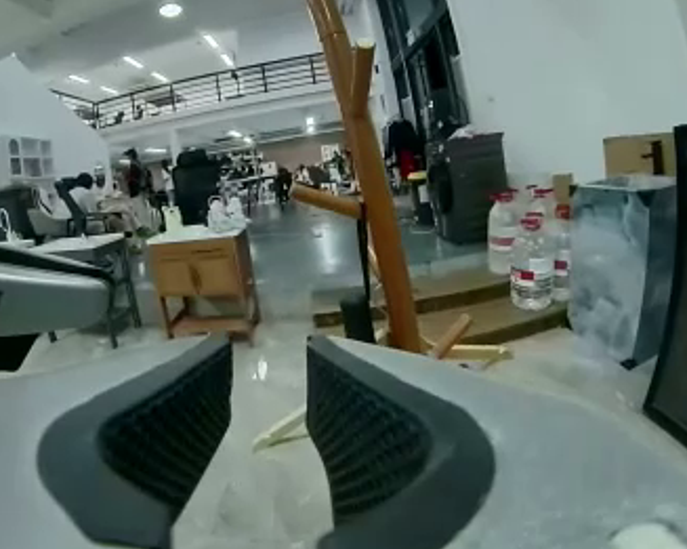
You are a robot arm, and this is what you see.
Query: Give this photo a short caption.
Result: Gripper view of a large indoor workspace
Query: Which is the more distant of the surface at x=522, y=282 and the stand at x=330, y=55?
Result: the surface at x=522, y=282
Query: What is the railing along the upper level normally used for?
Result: It keeps people from falling off the edge of the upper floor.
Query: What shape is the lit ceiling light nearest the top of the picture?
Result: It looks round.
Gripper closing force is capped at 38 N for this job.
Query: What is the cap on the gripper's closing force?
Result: The closing force is capped at 38 N.
